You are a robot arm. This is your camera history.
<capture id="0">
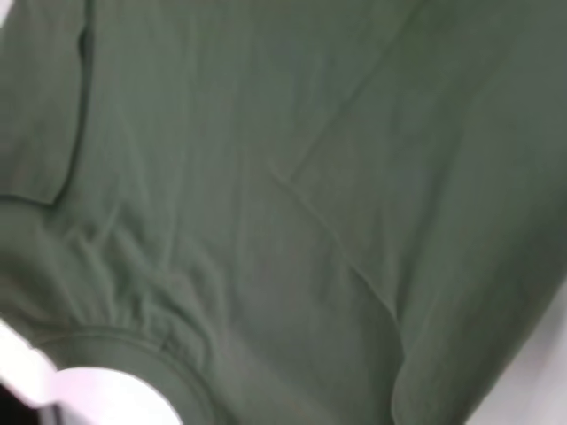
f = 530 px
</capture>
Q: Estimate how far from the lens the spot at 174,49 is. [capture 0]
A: 39.3 centimetres
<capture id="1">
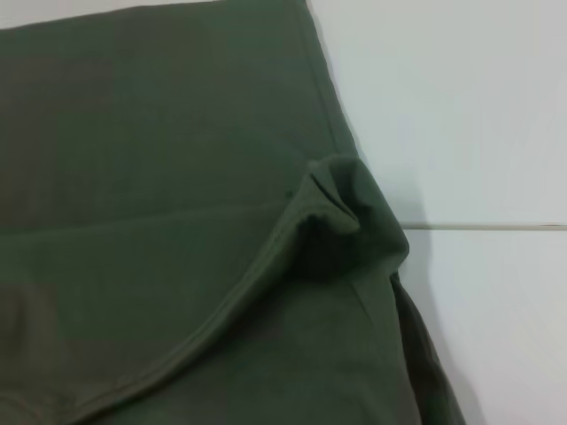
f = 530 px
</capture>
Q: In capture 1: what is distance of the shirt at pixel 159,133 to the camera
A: 35.0 centimetres
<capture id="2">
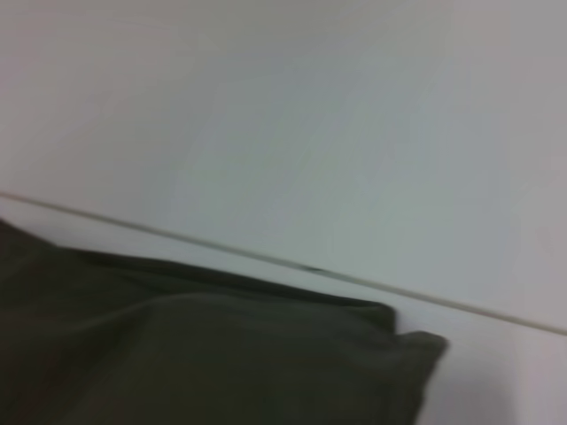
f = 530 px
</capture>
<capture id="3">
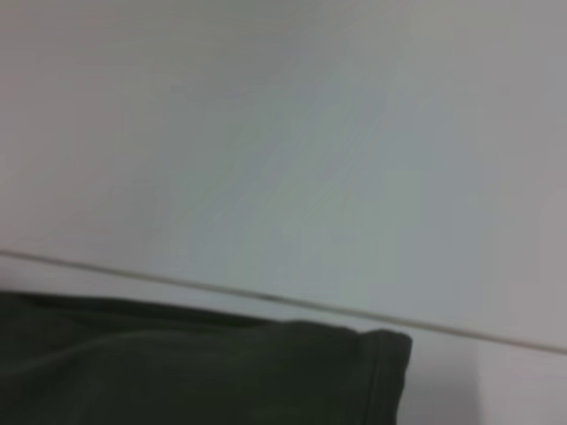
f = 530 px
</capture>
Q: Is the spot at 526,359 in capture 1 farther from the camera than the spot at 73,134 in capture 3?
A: No
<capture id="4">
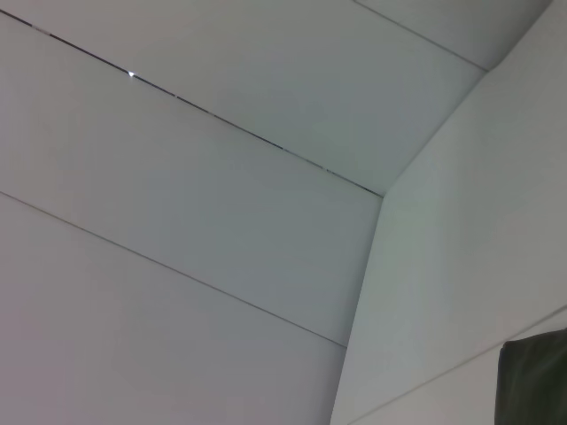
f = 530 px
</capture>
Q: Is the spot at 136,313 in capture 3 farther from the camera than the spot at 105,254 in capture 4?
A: No
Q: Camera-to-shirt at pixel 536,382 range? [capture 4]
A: 47.1 centimetres
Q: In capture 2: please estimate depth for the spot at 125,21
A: 46.4 centimetres
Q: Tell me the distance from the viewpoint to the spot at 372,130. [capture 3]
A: 41.8 centimetres
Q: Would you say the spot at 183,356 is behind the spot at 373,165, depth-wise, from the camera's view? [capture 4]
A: No
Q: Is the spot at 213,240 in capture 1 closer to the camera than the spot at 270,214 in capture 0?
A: Yes
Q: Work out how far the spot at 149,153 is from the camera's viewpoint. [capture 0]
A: 41.5 centimetres
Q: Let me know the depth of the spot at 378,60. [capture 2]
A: 44.6 centimetres
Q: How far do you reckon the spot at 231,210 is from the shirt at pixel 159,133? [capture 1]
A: 8.8 centimetres
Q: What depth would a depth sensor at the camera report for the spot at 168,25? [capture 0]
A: 39.3 centimetres
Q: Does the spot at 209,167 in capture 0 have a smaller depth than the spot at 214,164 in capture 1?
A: No
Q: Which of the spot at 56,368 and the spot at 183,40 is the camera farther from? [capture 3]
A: The spot at 183,40
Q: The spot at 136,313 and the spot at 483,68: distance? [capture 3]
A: 37.9 centimetres
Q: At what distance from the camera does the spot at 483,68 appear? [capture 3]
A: 49.4 centimetres
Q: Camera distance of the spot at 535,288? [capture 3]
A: 31.8 centimetres
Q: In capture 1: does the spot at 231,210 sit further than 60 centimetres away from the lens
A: No
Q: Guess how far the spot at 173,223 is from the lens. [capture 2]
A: 33.5 centimetres
